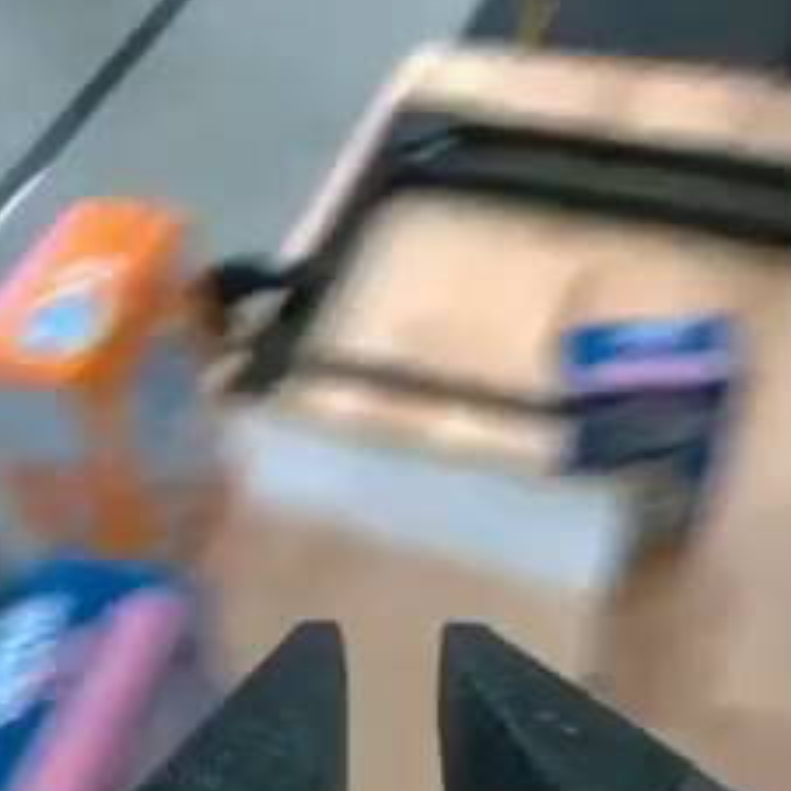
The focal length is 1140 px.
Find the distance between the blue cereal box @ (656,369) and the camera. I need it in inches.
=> about 18.9 in
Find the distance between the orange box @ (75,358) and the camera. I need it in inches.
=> about 12.2 in
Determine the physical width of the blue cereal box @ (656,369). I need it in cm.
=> about 6.8 cm
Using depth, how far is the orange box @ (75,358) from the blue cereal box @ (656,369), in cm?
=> about 27.2 cm
